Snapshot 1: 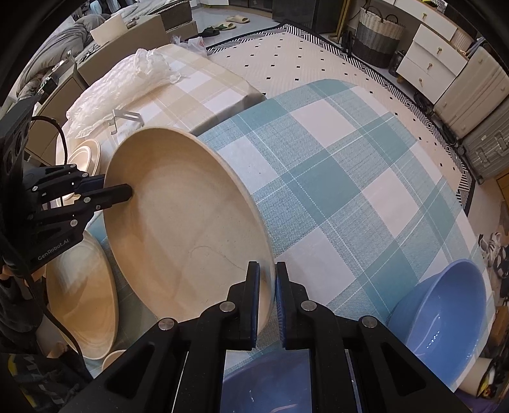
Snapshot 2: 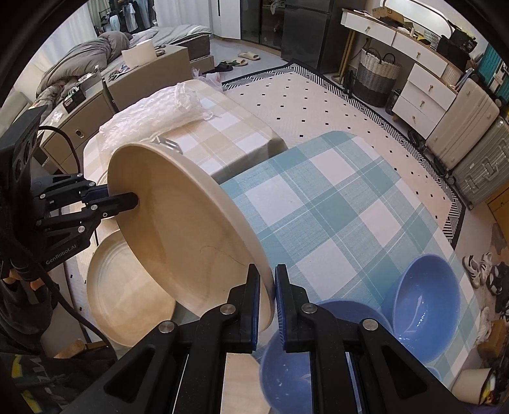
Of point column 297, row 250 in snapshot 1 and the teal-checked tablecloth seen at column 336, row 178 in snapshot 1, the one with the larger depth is the teal-checked tablecloth seen at column 336, row 178 in snapshot 1.
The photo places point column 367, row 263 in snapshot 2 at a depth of 28 centimeters.
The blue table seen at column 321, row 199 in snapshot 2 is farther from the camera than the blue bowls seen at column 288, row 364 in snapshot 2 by 15 centimeters.
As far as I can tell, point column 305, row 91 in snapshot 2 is 131 centimeters from the camera.
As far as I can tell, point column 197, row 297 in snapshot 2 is 18 centimeters from the camera.
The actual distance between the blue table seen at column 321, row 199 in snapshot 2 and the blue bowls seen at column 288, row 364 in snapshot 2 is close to 27 centimeters.
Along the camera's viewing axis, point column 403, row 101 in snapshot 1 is 88 centimeters out.
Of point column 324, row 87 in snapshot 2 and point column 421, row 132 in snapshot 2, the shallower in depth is point column 421, row 132 in snapshot 2.
